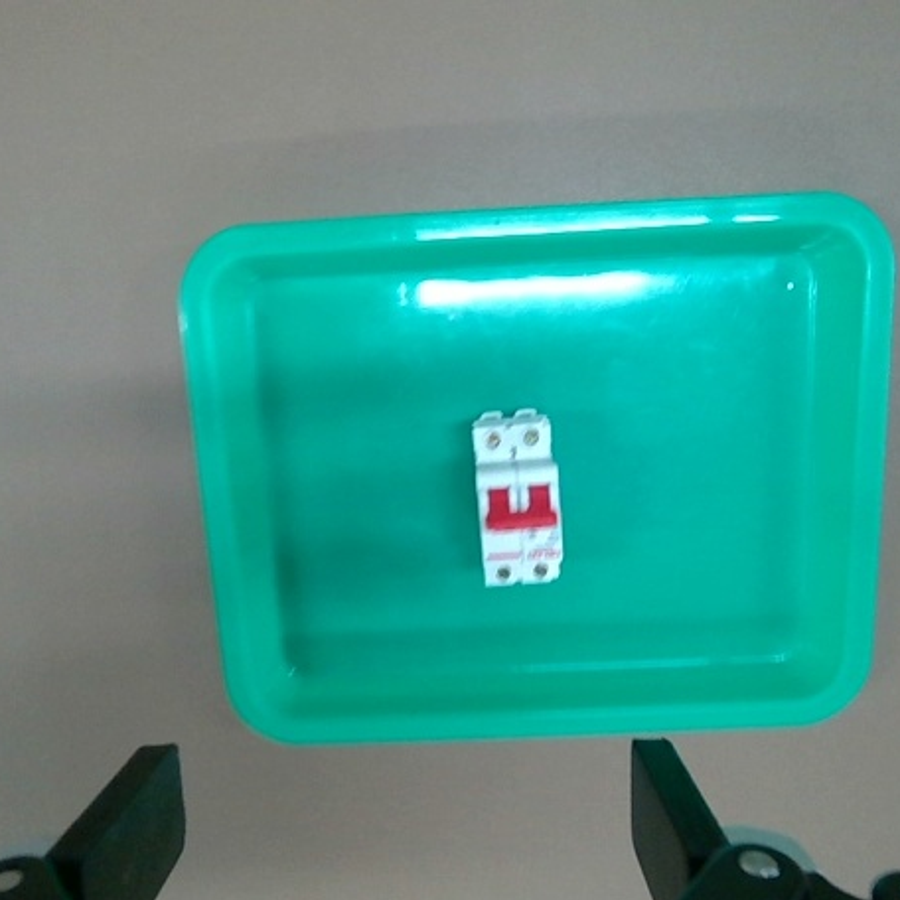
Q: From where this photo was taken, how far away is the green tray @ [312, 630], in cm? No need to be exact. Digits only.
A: 42
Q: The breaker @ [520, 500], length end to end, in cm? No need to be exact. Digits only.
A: 8
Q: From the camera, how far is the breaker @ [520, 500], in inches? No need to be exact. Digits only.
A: 13
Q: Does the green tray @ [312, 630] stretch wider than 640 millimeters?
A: No
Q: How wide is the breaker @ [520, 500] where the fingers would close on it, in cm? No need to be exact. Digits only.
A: 3
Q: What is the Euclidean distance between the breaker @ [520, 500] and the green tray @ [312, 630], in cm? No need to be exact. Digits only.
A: 15
